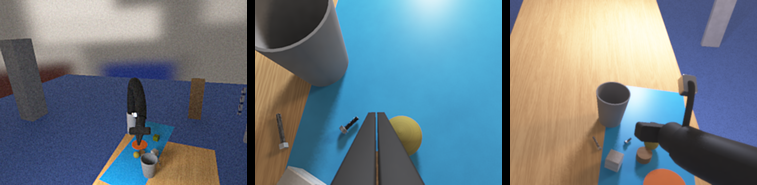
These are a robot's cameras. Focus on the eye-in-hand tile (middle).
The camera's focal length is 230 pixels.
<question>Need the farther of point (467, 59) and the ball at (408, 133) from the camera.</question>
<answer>point (467, 59)</answer>
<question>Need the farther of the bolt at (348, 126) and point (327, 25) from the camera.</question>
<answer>bolt at (348, 126)</answer>
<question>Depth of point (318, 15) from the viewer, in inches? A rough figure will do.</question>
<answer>11</answer>
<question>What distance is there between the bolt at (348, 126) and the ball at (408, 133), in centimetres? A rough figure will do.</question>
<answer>7</answer>
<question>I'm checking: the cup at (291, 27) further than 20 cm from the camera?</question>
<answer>yes</answer>
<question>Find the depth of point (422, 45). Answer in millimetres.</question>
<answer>290</answer>
